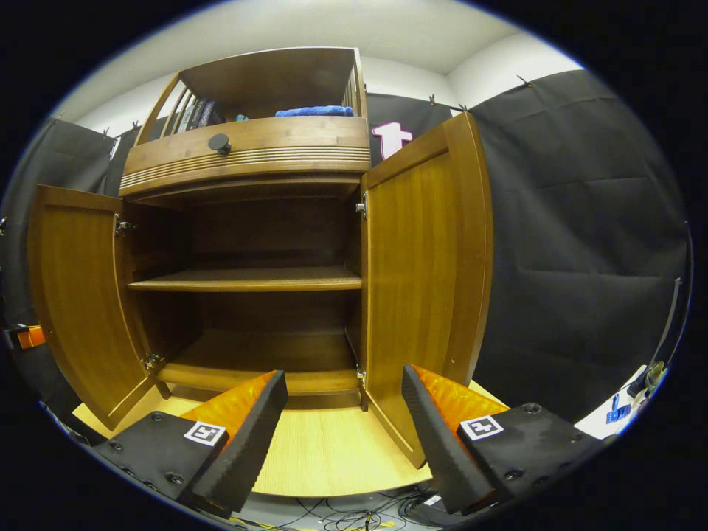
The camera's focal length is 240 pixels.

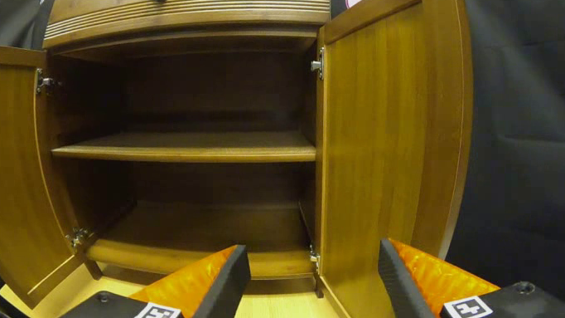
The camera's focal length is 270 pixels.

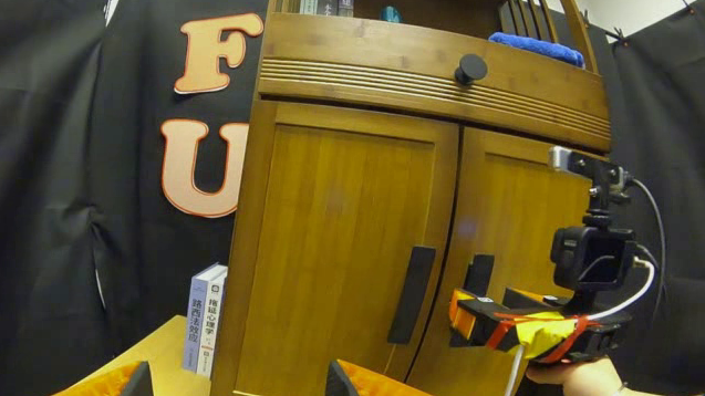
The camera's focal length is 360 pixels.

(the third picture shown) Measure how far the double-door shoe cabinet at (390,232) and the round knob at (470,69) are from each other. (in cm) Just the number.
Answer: 26.6
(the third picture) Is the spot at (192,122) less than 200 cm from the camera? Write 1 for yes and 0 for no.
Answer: 1
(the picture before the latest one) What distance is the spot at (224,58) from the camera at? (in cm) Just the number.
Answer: 71.5
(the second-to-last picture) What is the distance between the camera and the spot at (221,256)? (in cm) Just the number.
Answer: 13.7
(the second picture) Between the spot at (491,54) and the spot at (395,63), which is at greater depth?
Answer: spot at (491,54)
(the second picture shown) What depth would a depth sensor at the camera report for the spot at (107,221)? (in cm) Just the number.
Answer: 62.9
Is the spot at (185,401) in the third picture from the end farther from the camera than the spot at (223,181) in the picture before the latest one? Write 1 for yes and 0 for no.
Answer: 0
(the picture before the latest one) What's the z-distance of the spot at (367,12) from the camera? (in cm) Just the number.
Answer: 23.1
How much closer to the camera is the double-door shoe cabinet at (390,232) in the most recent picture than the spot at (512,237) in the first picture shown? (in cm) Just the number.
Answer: 44.4
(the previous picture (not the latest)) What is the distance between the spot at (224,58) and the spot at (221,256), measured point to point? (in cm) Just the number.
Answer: 71.4
